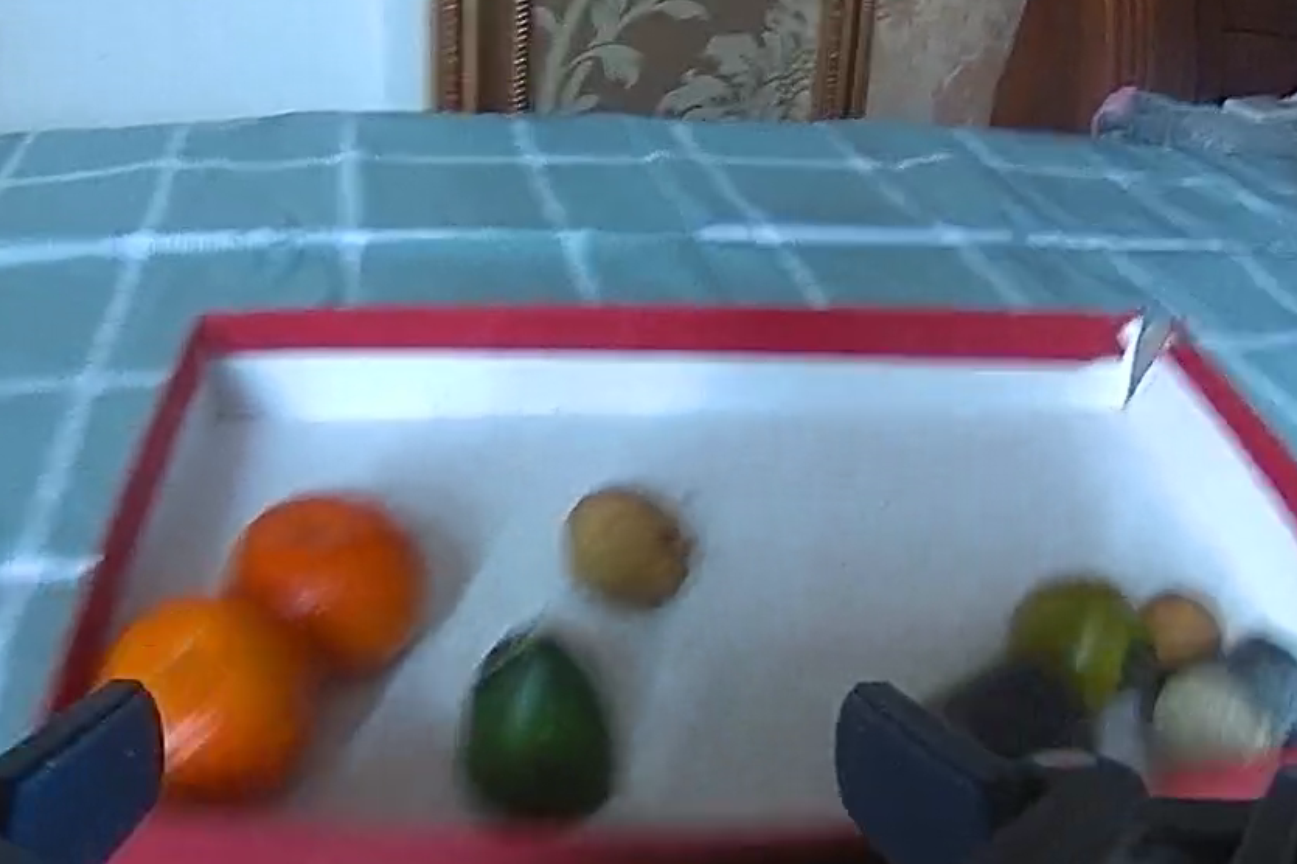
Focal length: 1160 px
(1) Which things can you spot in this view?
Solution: Assorted fruit, a red-rimmed tray, a checked cloth, dark gripper fingers
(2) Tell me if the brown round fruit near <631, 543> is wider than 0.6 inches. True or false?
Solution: True
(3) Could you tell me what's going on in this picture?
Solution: A gripper's dark fingers reach over a shallow white tray with a red rim, which holds various round fruits and sits on a blue-green checked cloth.
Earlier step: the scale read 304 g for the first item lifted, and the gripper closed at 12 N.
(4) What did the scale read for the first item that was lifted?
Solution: The scale read 304 g for the first item.
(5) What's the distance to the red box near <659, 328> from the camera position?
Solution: 13.6 inches
